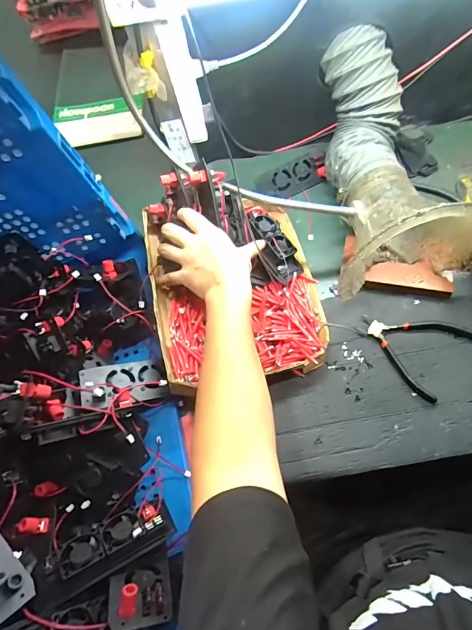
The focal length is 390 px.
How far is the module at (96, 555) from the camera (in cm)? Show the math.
Opposite edges: (31, 605), (171, 519)
Physical span: about 17.3 cm
Span in pixels = sqrt((171 - 31)^2 + (605 - 519)^2) = 164 px
Depth = focal length * physical span / span in pixels = 390 * 17.3 / 164 = 41.1 cm
